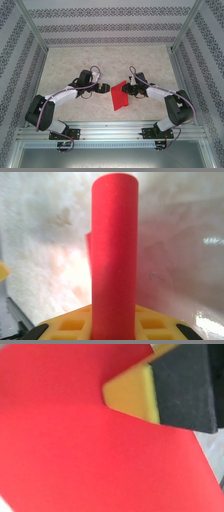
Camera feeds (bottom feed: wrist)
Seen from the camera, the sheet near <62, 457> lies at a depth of 7.6 inches.
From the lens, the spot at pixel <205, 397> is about 6.5 inches away.
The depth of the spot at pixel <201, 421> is 6.7 inches.
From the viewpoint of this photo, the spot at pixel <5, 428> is 7.1 inches away.
